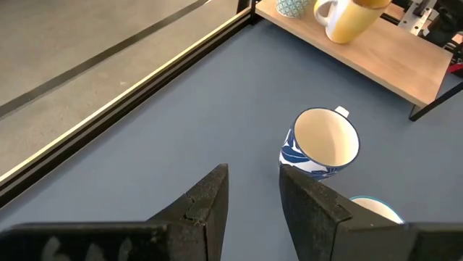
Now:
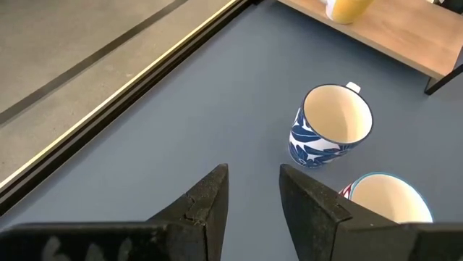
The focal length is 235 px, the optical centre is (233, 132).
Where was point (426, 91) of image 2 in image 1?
[410, 118]
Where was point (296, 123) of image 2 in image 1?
[286, 144]
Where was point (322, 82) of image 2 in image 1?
[311, 104]
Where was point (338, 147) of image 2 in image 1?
[325, 169]
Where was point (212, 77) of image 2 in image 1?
[206, 93]
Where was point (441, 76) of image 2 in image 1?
[424, 104]
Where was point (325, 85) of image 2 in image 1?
[315, 109]
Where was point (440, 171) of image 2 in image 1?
[422, 196]
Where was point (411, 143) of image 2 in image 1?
[396, 168]
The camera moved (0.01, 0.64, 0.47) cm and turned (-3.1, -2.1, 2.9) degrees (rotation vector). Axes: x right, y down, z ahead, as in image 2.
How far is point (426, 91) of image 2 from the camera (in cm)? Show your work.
In image 1: (410, 118)
Lens distortion: small
With the camera's turn undone = (410, 118) rotated by (3.1, 2.1, -2.9) degrees = (424, 95)
Shift in y = 95 - 91 = 4 px, too small to triangulate
Depth: about 42.1 cm
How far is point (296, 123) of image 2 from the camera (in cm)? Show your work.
In image 1: (286, 144)
Lens distortion: small
With the camera's turn undone = (286, 144) rotated by (3.1, 2.1, -2.9) degrees = (295, 128)
Shift in y = 128 - 123 = 5 px, too small to triangulate
Depth: about 29.2 cm
